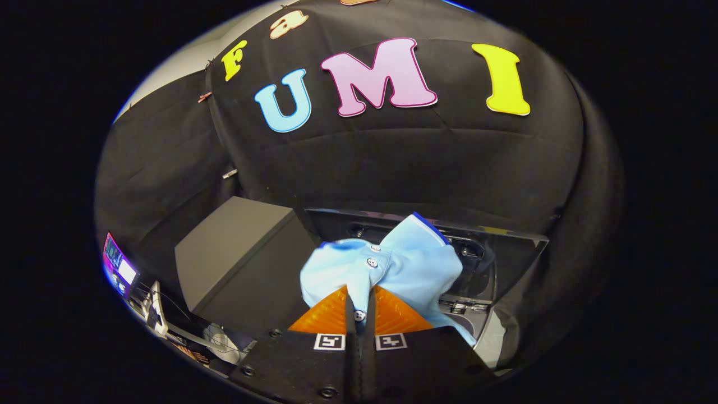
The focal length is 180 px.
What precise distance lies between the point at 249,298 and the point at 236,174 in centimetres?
109.8

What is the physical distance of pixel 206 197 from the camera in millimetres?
846

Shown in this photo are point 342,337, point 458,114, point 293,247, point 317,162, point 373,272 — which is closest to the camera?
point 342,337

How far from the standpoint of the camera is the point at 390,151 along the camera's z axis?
0.634 meters

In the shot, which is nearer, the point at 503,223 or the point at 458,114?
the point at 458,114

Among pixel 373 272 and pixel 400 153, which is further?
pixel 400 153

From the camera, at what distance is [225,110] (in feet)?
2.308

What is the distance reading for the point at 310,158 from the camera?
2.601 ft

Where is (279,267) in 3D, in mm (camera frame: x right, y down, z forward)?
(-160, 127, 310)

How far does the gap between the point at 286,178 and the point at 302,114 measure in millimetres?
434

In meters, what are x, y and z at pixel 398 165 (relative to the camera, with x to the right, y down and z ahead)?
(0.133, -0.190, 0.661)

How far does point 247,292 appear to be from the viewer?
245 mm

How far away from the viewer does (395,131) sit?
570mm

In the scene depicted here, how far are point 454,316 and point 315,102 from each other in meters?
0.858

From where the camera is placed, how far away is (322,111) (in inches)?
23.80

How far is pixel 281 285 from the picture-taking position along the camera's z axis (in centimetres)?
31.3

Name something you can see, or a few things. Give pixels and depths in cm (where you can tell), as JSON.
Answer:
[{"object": "small lit screen", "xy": [119, 264]}, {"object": "light blue shirt", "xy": [392, 264], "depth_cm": 14.4}, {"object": "dark grey box", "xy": [241, 264], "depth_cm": 24.2}, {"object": "washing machine", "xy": [494, 269]}]

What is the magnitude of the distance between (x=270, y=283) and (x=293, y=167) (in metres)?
0.727
